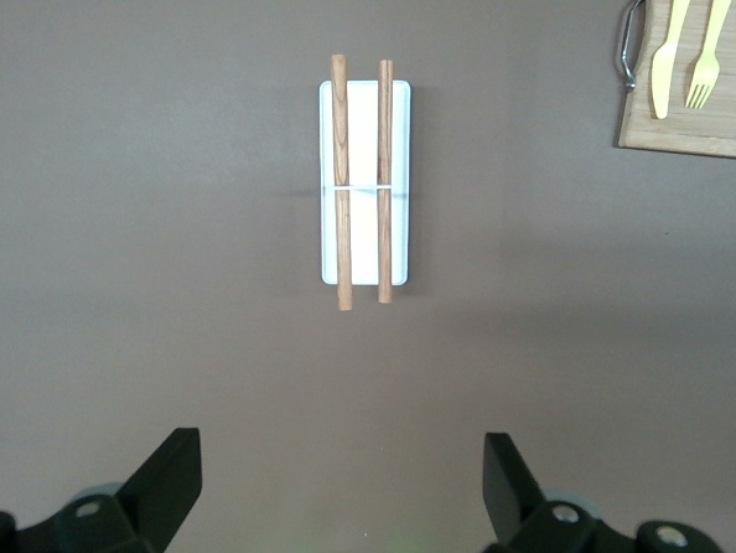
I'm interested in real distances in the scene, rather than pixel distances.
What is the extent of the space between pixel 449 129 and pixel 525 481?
1.648 feet

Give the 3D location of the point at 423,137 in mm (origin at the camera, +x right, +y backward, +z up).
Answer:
(65, -569, 165)

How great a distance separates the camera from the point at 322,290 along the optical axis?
2.003ft

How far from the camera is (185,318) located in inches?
24.64

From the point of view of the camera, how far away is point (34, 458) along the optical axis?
67.5 cm

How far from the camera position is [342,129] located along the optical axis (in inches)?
17.56

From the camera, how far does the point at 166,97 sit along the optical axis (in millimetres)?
574

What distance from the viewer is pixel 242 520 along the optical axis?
0.679 metres

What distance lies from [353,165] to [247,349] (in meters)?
0.275

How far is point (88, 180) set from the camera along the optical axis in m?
0.597

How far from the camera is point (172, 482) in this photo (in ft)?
0.435

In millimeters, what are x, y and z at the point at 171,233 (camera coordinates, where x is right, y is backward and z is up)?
(-247, -606, 54)

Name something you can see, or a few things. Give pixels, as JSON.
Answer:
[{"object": "white tray", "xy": [366, 180]}]

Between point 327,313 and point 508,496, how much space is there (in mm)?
502

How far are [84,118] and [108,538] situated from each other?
617 millimetres

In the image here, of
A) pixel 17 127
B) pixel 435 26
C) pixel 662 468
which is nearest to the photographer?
pixel 435 26

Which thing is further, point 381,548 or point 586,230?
point 381,548

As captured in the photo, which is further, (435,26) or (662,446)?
(662,446)
